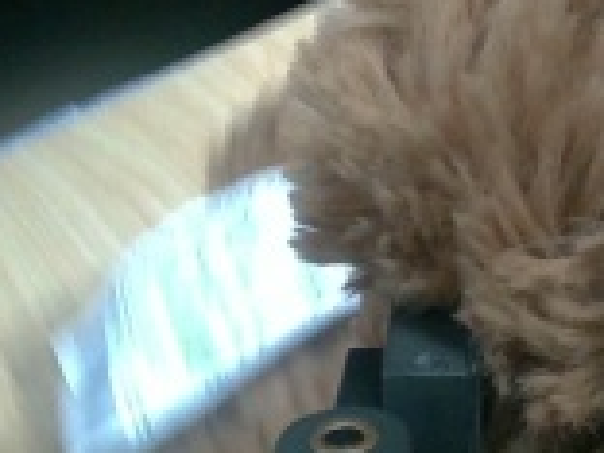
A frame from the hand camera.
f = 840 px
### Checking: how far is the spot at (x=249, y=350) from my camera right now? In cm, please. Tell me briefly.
From where the picture was taken, the spot at (x=249, y=350) is about 36.1 cm away.

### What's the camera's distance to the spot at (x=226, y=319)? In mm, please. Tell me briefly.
The distance from the camera to the spot at (x=226, y=319) is 370 mm.

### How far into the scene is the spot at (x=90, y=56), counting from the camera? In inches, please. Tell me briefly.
In camera coordinates, the spot at (x=90, y=56) has a depth of 47.7 in.

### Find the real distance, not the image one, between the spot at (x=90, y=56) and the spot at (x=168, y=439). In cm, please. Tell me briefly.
The spot at (x=90, y=56) and the spot at (x=168, y=439) sit about 93.5 cm from each other.

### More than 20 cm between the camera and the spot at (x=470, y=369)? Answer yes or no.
No

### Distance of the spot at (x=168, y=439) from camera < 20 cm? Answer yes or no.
No

